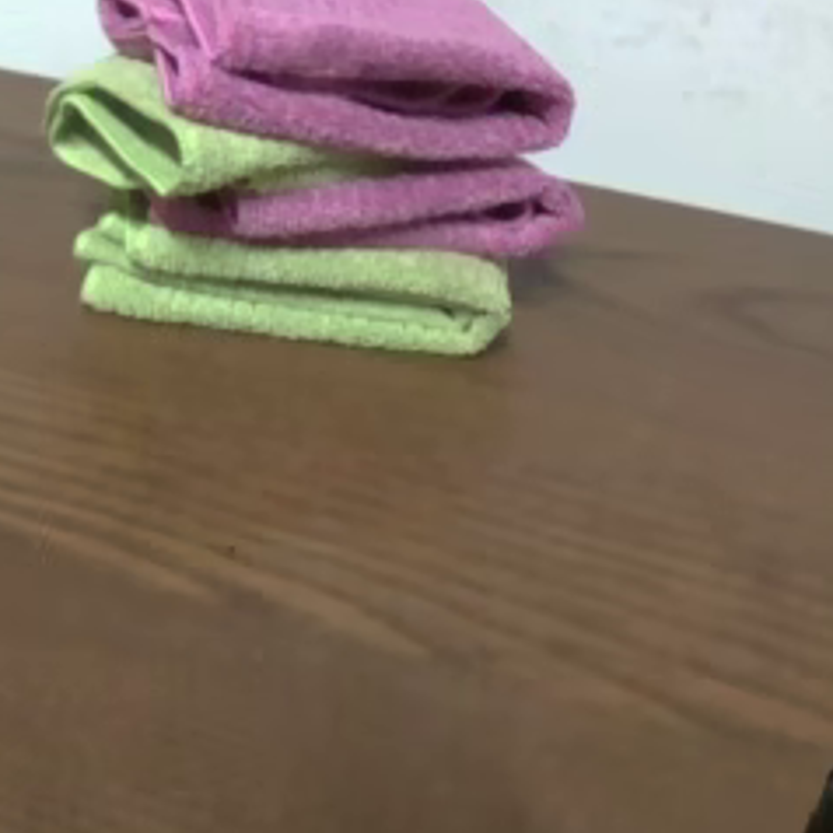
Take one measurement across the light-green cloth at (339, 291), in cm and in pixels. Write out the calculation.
True size ~ 16.2 cm
Opposite edges: (77, 258), (508, 313)
Size in pixels = sqrt((508 - 77)**2 + (313 - 258)**2) = 434 px
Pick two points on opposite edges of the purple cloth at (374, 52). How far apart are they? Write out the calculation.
True size ~ 16.4 cm
Opposite edges: (104, 14), (565, 80)
Size in pixels = sqrt((565 - 104)**2 + (80 - 14)**2) = 466 px
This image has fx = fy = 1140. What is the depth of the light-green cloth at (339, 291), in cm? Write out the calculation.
Distance from the camera = focal length * true size / size in pixels = 1140 * 16.2 / 434 = 42.6 cm
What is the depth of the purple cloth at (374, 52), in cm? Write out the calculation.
Distance from the camera = focal length * true size / size in pixels = 1140 * 16.4 / 466 = 40.1 cm
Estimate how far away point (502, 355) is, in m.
0.441
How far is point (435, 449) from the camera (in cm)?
38.8
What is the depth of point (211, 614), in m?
0.318
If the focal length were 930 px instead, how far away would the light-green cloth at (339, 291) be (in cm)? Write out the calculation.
Distance from the camera = focal length * true size / size in pixels = 930 * 16.2 / 434 = 34.7 cm
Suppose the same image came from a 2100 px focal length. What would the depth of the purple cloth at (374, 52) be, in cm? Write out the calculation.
Distance from the camera = focal length * true size / size in pixels = 2100 * 16.4 / 466 = 73.9 cm
